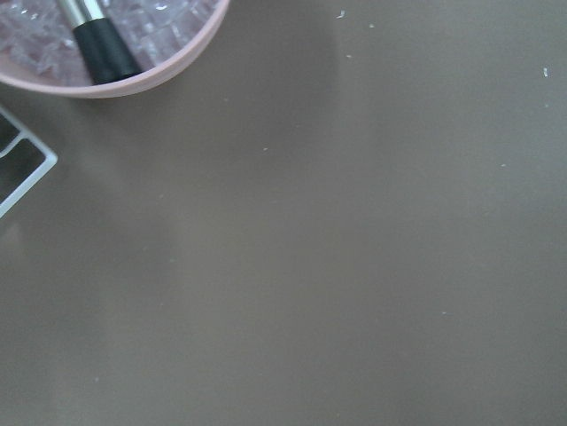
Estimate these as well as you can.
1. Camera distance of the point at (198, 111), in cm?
32.5 cm
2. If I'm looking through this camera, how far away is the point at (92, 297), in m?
0.319 m
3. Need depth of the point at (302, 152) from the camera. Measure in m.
0.333 m
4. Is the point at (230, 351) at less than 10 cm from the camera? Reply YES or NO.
NO
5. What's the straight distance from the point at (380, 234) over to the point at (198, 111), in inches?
7.0 in
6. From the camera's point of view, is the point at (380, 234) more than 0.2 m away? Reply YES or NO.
YES
